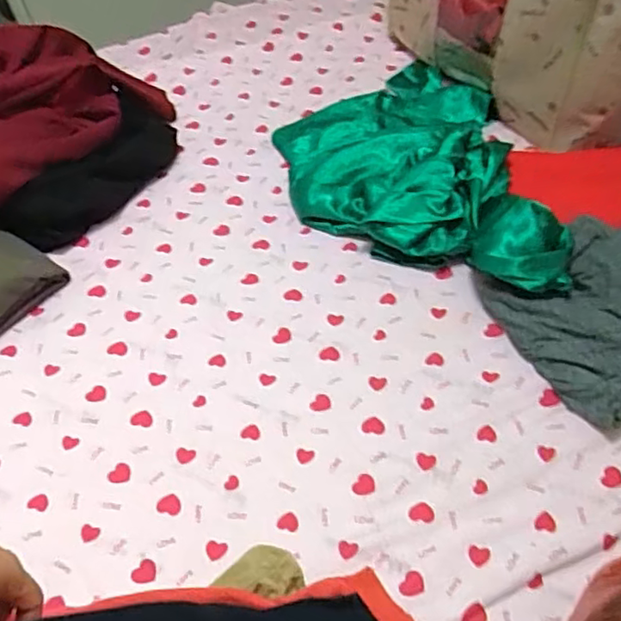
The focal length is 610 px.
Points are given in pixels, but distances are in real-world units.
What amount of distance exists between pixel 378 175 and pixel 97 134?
1.227 feet

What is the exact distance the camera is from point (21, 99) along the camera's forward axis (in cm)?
79.8

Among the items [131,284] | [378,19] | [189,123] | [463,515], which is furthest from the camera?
[378,19]

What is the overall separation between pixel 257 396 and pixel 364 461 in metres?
0.133

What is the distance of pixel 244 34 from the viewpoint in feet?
3.509

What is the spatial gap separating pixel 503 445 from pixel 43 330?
52.7 cm

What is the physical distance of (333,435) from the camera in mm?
616

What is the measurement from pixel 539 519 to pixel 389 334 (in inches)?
9.57

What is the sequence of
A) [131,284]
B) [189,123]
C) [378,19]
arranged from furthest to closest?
1. [378,19]
2. [189,123]
3. [131,284]

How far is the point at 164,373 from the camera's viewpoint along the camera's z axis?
26.51 inches

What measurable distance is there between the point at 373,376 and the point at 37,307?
1.347 ft

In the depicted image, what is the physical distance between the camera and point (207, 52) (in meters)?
1.059

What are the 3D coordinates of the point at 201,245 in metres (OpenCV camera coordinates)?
(-0.141, -0.084, 0.794)

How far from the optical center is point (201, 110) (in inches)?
38.89

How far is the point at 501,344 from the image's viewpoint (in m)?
0.668

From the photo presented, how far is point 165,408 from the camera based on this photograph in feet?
2.127

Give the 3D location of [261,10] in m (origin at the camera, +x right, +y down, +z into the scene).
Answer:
(-0.087, -0.536, 1.098)

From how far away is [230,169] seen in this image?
889 millimetres

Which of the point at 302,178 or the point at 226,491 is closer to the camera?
the point at 226,491

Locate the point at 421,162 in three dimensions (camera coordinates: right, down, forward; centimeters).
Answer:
(14.1, -18.8, 77.6)

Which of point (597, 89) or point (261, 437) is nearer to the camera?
point (261, 437)

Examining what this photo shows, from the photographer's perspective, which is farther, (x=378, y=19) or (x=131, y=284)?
(x=378, y=19)

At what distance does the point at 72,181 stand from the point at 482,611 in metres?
0.664
